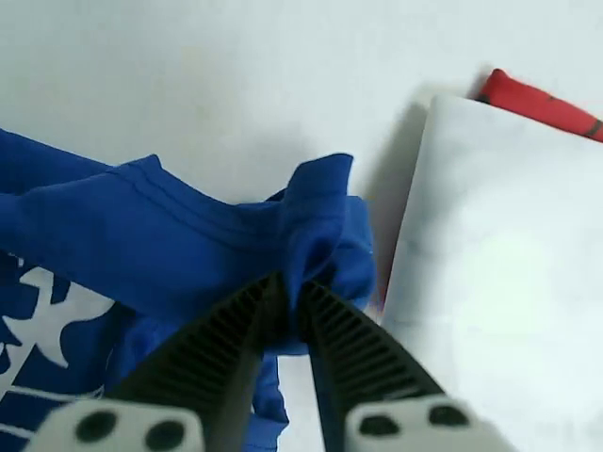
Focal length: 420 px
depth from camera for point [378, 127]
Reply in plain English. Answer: Close to 0.201 m.
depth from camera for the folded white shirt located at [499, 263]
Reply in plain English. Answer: Close to 0.171 m.
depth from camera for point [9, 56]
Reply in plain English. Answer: Close to 0.181 m.
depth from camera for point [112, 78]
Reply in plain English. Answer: Close to 0.187 m.
